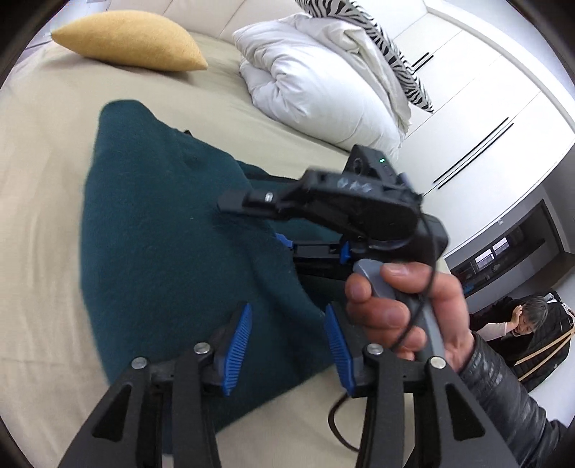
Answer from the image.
how far away is the bundled white duvet at (323, 83) from the spot at pixel (307, 125)
I need it in m. Number only. 0.112
camera to the spot at pixel (333, 162) distance pls
I need it in m. Number only. 0.499
the spot at pixel (390, 84) or the bundled white duvet at (323, 83) nearer to camera bundled white duvet at (323, 83)
